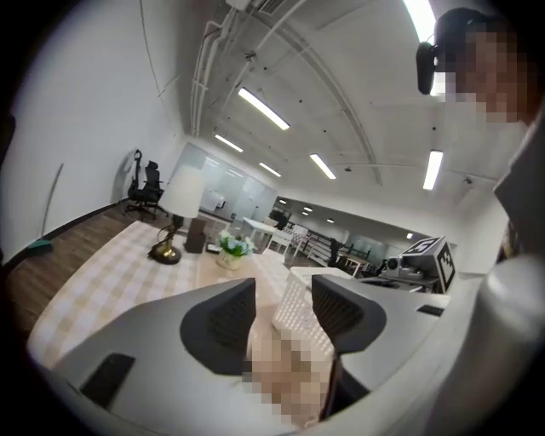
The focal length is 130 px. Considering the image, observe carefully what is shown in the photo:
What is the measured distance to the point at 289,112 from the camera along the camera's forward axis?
2.88 m

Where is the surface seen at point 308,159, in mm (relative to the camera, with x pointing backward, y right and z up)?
(-5033, 1092, 2239)

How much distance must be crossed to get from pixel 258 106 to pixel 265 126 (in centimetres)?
209.9

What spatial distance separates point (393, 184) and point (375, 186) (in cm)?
62.4

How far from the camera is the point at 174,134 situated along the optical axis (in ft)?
9.32

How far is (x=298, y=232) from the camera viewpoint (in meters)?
4.44

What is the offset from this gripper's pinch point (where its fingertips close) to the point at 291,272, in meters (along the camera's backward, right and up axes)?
(-0.246, 0.019, -0.120)

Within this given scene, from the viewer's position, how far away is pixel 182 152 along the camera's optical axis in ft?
13.91

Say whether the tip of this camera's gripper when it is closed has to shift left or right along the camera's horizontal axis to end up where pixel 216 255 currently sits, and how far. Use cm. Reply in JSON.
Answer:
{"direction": "left", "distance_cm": 38.1}

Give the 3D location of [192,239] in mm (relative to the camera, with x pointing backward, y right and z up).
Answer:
(-553, -443, -130)

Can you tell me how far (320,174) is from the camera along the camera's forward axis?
18.314 ft

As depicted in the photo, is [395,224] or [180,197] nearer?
[180,197]

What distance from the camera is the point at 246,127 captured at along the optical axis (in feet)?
14.02

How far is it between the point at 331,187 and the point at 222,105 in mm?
5029

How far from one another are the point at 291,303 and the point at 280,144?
533.2 cm

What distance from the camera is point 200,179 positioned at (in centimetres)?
42.5

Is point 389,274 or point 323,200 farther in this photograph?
point 323,200

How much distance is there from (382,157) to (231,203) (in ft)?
19.56

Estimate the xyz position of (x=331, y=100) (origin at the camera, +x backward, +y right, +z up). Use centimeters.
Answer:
(-202.8, 101.2, 232.1)

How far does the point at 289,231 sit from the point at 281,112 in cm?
378.5

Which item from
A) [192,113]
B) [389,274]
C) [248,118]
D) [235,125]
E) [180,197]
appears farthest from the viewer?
[235,125]

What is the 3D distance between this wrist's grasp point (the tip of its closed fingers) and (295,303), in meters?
0.29

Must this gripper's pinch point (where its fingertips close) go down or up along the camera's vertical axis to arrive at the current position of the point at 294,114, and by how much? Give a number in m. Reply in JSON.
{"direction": "up", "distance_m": 2.670}

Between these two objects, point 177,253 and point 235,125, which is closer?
point 177,253

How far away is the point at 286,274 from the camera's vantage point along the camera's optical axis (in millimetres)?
819

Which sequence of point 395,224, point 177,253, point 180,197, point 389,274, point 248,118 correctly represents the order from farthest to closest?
point 248,118 > point 395,224 > point 177,253 > point 180,197 > point 389,274

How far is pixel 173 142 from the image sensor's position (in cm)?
304.5
